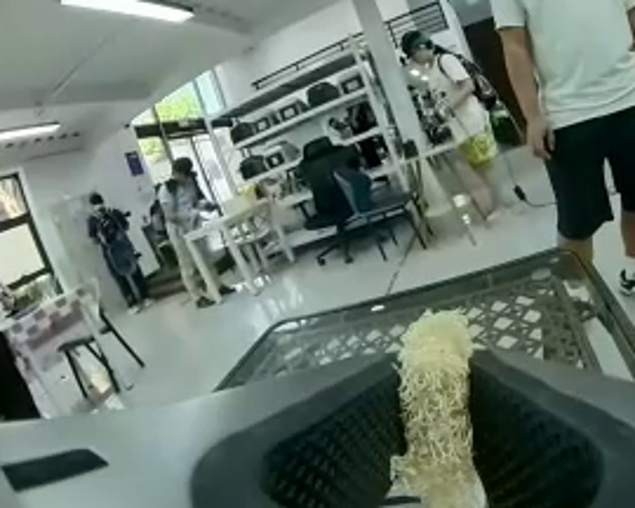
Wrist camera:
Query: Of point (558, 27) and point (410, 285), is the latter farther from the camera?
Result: Yes
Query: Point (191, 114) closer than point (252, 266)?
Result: No
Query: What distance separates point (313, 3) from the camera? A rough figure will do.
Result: About 3.5 m
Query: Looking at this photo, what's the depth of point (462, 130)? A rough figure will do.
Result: About 2.2 m
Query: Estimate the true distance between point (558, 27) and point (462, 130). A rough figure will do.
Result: About 1.6 m
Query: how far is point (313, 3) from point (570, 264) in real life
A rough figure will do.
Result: About 4.2 m
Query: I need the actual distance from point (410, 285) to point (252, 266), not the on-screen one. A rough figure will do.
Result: About 2.4 m
